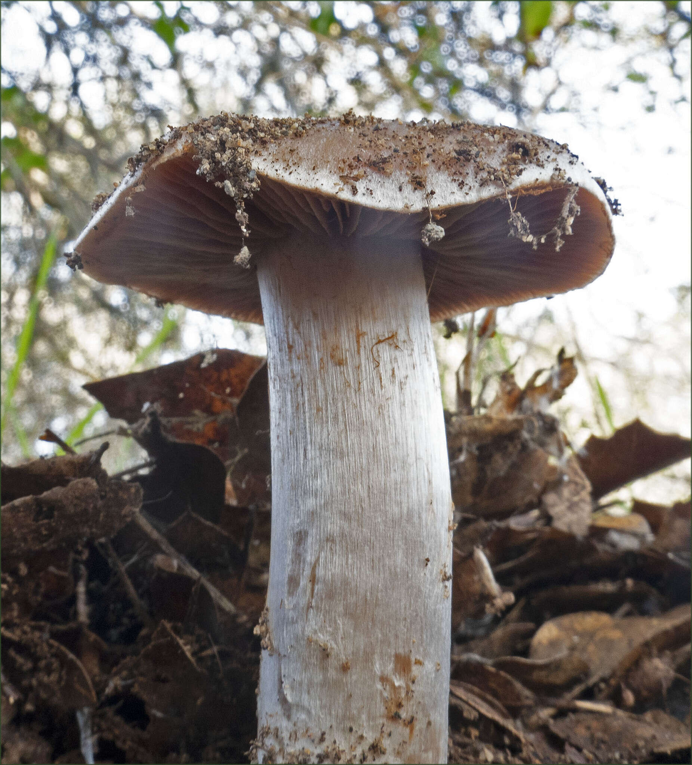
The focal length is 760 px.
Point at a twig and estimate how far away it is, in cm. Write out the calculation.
Pixel: (187, 567)
Edge pixels: (134, 515), (244, 623)
Span in the image = √((244 − 134)² + (623 − 515)²) = 154 px
True span ≈ 2.7 cm
Distance from the camera = focal length × true span ÷ span in the image = 760 × 2.7 ÷ 154 = 13.3 cm
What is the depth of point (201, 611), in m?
0.126
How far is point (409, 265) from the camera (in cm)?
12.5
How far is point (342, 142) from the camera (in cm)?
10.6
